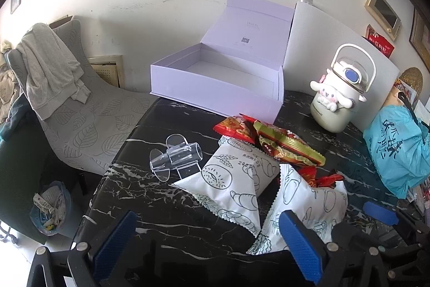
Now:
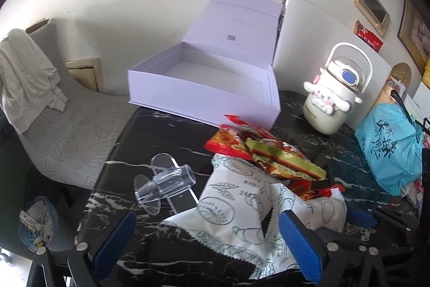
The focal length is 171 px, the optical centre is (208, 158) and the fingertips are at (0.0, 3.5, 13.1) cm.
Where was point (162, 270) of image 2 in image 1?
[164, 231]
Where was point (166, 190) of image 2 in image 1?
[176, 162]
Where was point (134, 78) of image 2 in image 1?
[155, 72]
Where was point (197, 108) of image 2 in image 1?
[210, 100]
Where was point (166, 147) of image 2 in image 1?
[179, 130]
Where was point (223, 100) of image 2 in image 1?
[235, 94]
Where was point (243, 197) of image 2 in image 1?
[241, 166]
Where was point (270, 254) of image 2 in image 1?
[270, 231]
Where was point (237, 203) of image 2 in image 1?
[235, 170]
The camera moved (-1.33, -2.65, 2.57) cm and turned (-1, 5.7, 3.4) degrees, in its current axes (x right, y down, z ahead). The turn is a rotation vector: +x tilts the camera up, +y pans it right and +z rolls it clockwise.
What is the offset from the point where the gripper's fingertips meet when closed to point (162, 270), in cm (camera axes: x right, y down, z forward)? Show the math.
Same point in image 1: (164, 231)
Lens distortion: too large to triangulate
Estimated depth ≈ 12.1 cm
Right of the camera ≈ -3.9 cm
Down from the camera ≈ 9.7 cm
From the fingertips = (right, down, depth) - fingertips = (-3.9, 9.7, 12.1) - (0.0, 3.5, 13.1) = (-3.9, 6.2, -1.0) cm
If I closed now, would that point be between the fingertips? no
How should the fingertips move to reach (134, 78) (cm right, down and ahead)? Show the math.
Same point in image 1: (155, 72)
Lens distortion: too large to triangulate
Estimated depth ≈ 21.3 cm
Right of the camera ≈ -10.8 cm
Down from the camera ≈ -11.5 cm
From the fingertips = (right, down, depth) - fingertips = (-10.8, -11.5, 21.3) - (0.0, 3.5, 13.1) = (-10.8, -15.0, 8.2) cm
If I closed now, would that point be between the fingertips? no
